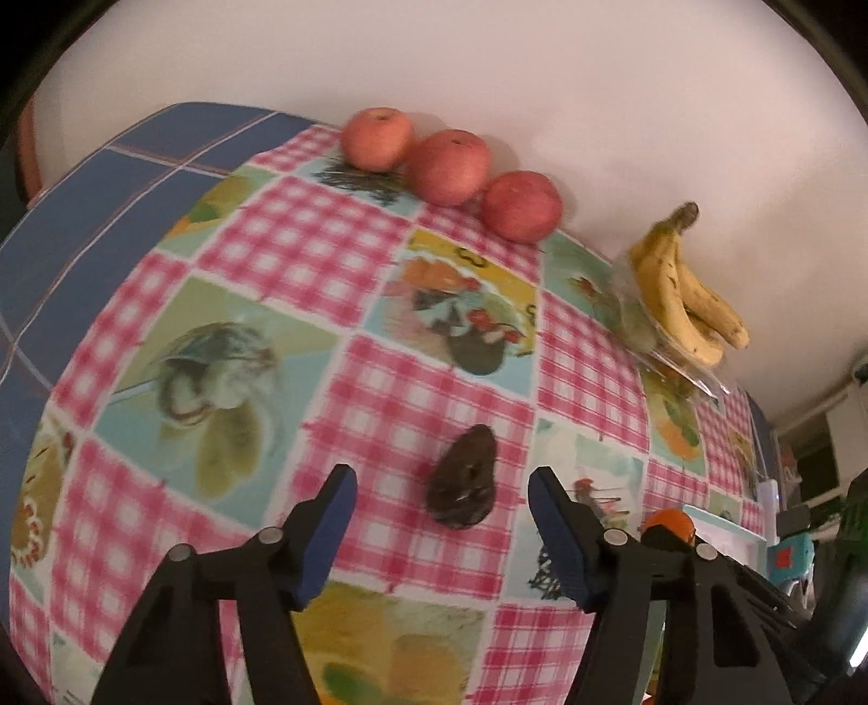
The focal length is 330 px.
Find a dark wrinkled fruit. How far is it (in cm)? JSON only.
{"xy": [461, 491], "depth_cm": 14.1}
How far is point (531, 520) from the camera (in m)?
0.182
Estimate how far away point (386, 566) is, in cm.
14.3
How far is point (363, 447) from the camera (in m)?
0.165
